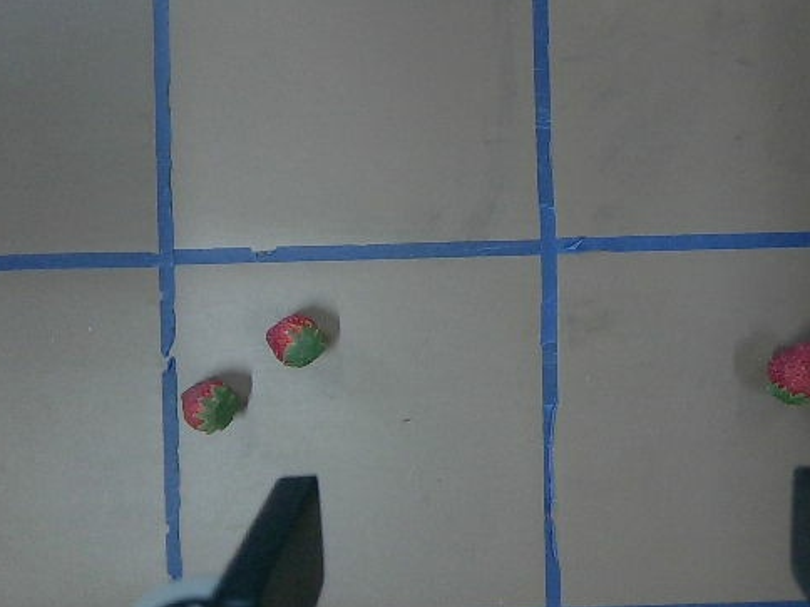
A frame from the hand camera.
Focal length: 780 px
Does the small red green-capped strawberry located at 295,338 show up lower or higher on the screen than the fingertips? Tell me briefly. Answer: In the picture, the small red green-capped strawberry located at 295,338 appears higher than the fingertips.
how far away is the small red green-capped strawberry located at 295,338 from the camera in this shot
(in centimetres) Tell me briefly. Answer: About 46.8 centimetres from the camera.
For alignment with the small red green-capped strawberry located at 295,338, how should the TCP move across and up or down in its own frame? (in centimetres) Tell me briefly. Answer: Shift 13.4 centimetres to the left and 5.1 centimetres down.
